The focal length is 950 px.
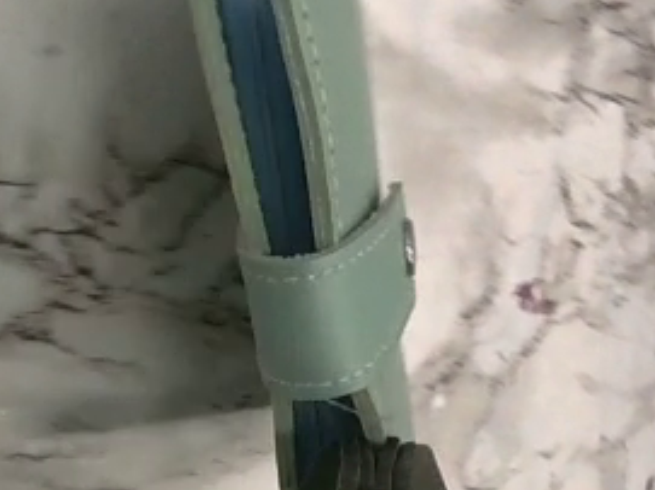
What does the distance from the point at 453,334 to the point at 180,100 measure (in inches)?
4.36

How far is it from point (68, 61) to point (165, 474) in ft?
0.273

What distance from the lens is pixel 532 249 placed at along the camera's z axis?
28.2 centimetres

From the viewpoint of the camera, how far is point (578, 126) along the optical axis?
28.8 centimetres

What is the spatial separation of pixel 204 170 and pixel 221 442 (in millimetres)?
59

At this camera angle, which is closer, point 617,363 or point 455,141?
point 455,141

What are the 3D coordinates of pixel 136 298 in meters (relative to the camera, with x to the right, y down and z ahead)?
(-0.036, 0.010, 0.184)

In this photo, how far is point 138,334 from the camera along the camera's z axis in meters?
0.186

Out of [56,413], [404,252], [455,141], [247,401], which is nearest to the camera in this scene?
[404,252]

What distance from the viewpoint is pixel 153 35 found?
178mm

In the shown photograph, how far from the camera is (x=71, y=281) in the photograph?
17.3 centimetres

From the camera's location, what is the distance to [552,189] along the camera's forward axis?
0.284 meters

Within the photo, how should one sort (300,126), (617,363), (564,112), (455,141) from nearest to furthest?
(300,126) < (455,141) < (564,112) < (617,363)

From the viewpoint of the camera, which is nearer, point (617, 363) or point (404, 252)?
point (404, 252)

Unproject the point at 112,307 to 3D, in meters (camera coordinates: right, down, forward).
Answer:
(-0.040, 0.012, 0.180)

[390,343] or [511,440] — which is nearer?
[390,343]

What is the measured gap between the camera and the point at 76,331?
176 mm

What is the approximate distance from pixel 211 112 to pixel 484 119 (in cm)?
9.1

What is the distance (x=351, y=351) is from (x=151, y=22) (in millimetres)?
77

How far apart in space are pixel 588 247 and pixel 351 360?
0.626 ft

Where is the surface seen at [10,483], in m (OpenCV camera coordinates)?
(-0.056, 0.043, 0.171)

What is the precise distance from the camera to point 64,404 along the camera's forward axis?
0.578ft

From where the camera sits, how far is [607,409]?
34.0 cm
